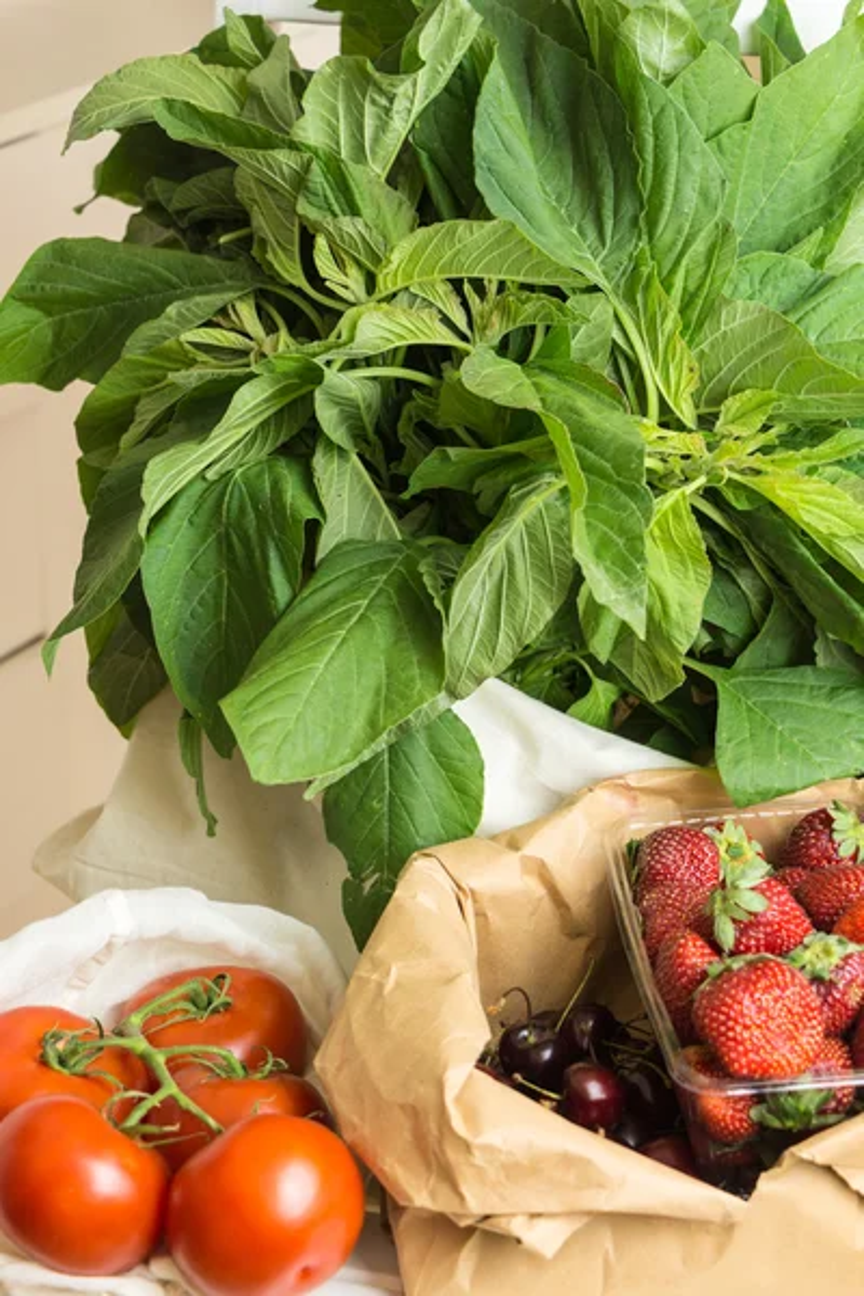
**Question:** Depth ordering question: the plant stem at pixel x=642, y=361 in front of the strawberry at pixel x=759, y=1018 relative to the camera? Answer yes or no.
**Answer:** no

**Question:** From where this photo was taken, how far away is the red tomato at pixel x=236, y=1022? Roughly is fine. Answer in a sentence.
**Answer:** The red tomato at pixel x=236, y=1022 lies at roughly 40 inches from the camera.

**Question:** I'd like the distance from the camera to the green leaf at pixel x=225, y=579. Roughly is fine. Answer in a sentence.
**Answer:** From the lens, the green leaf at pixel x=225, y=579 is about 41 inches away.

